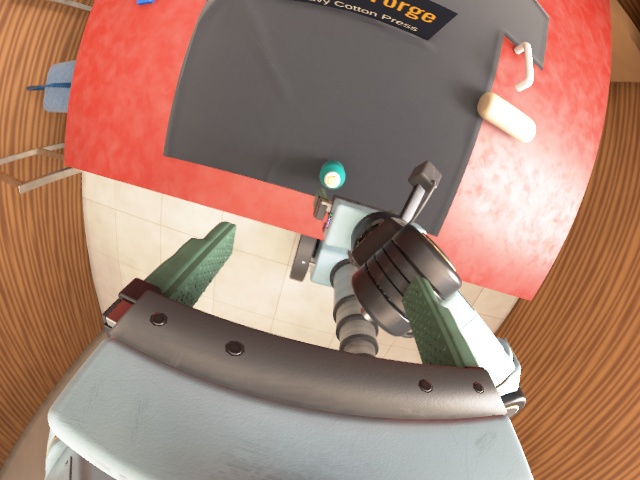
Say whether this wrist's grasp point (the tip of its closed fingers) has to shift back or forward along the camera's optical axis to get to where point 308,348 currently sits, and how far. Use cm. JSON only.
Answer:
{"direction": "back", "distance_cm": 9.0}

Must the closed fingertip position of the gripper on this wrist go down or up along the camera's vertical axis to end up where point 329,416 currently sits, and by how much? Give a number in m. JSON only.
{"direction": "down", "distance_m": 0.021}

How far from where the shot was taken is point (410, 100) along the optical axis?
1.622 ft

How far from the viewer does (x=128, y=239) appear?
154.9 centimetres

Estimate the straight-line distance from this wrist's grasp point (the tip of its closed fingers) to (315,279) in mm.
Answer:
1007

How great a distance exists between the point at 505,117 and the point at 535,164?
214 millimetres

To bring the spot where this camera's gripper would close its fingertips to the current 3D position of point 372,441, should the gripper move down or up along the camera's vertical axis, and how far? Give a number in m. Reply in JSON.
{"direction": "down", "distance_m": 0.026}

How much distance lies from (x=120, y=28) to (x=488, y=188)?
1.140 metres

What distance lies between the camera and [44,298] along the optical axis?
44.30 inches

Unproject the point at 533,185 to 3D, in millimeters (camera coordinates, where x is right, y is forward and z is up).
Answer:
(602, 542, 154)

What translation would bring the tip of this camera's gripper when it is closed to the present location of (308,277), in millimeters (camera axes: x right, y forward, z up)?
(-73, 1424, -215)

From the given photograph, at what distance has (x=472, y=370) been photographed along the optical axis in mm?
66

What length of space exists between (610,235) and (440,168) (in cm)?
151.2

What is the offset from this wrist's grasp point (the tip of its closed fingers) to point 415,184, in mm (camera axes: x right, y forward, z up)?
(94, 92, 71)

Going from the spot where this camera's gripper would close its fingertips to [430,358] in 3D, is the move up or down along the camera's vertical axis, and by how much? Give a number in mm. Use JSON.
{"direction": "down", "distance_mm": 41}

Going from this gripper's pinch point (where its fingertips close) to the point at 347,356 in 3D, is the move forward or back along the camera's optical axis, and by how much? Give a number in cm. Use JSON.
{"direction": "back", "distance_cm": 8.9}

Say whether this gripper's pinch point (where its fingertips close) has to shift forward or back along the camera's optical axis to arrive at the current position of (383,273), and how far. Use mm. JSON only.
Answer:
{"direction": "forward", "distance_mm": 27}

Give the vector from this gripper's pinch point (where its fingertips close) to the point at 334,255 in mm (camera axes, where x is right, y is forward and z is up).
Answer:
(59, 947, -51)

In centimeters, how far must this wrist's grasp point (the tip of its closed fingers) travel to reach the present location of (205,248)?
7.0

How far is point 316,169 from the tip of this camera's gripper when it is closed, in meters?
0.455
